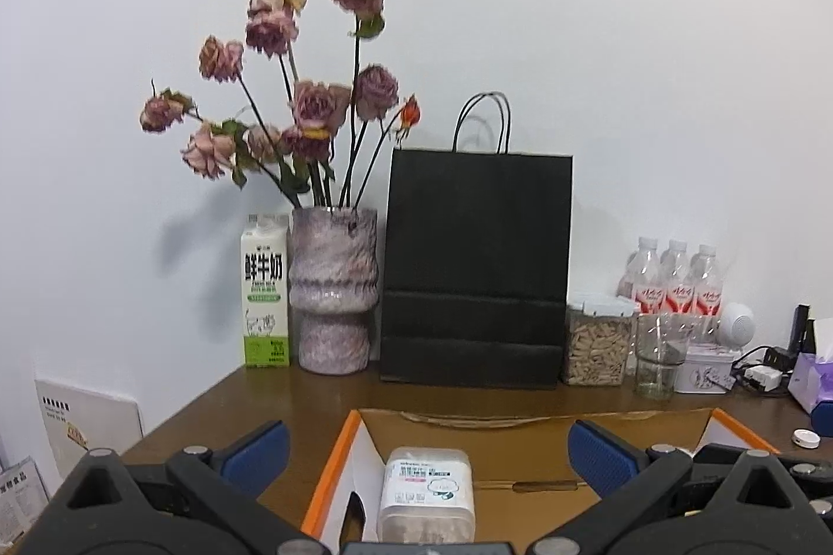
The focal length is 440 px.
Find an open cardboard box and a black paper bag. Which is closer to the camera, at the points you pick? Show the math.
Open cardboard box: at (550, 494), depth ≈ 34.0 cm
Black paper bag: at (475, 269), depth ≈ 58.6 cm
Compare the depths: 34.0 < 58.6
Answer: open cardboard box
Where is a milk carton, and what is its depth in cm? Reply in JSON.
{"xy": [266, 298], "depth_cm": 62.4}
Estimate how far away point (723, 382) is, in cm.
56.4
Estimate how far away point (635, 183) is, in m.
0.652
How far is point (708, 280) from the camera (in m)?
0.638
